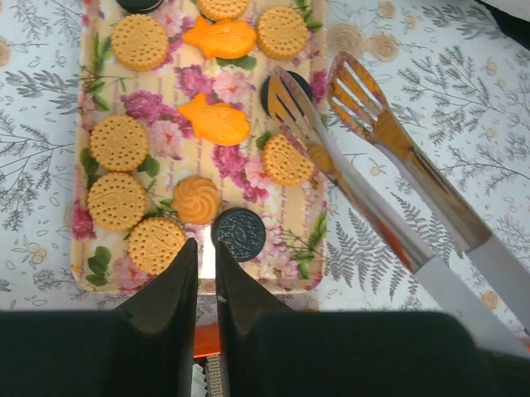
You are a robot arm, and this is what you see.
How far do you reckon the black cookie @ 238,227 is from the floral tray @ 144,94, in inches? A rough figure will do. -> Around 6in.
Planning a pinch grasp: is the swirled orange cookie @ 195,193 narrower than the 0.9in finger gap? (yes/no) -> No.
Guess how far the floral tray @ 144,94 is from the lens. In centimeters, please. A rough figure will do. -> Around 31cm.
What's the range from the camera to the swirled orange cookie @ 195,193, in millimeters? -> Around 295mm.
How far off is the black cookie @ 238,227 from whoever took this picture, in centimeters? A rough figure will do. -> Around 30cm.
